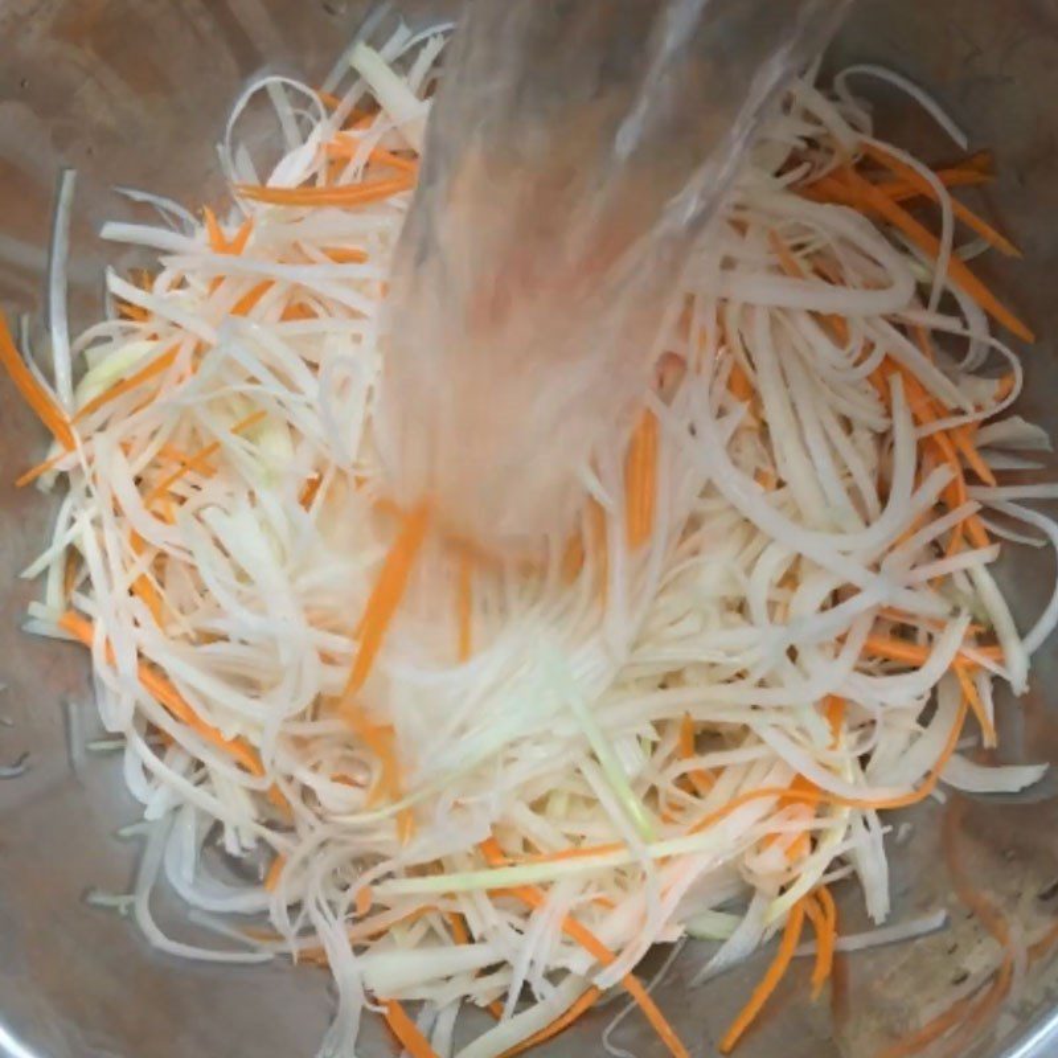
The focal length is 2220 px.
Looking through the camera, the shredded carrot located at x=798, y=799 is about 0.467 m away.
